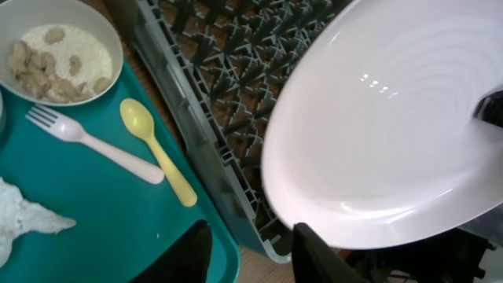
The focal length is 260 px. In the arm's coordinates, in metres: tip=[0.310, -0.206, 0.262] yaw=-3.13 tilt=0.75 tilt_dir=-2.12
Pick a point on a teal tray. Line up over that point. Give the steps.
Teal tray: pixel (126, 211)
Spot straight below the gripper: (159, 195)
Gap right in the image ≈ -0.037 m
Gap up in the image ≈ -0.019 m
Image right, in the arm's axes = (cos(yaw), sin(yaw)) = (cos(-3.13), sin(-3.13)) = (-1.000, -0.012)
Image up, in the arm's axes = (-sin(yaw), cos(yaw)) = (0.012, -1.000)
Move = gap right × image right + gap up × image up = -0.037 × (-1.000, -0.012) + (-0.019) × (0.012, -1.000) = (0.037, 0.019) m
Goal = tip + move = (0.310, -0.206) + (0.037, 0.019) = (0.347, -0.187) m
Distance to move = √(0.037² + 0.019²) = 0.042 m
Lined up before the move (within 0.02 m)? 0.042 ≥ 0.02, so no
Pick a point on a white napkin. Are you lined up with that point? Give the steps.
White napkin: pixel (25, 217)
Spot straight below the gripper: (159, 195)
Gap right in the image ≈ -0.128 m
Gap up in the image ≈ -0.019 m
Image right, in the arm's axes = (cos(yaw), sin(yaw)) = (cos(-3.13), sin(-3.13)) = (-1.000, -0.012)
Image up, in the arm's axes = (-sin(yaw), cos(yaw)) = (0.012, -1.000)
Move = gap right × image right + gap up × image up = -0.128 × (-1.000, -0.012) + (-0.019) × (0.012, -1.000) = (0.128, 0.021) m
Goal = tip + move = (0.310, -0.206) + (0.128, 0.021) = (0.438, -0.185) m
Distance to move = √(0.128² + 0.021²) = 0.130 m
Lined up (within 0.02 m)? 0.130 ≥ 0.02, so no
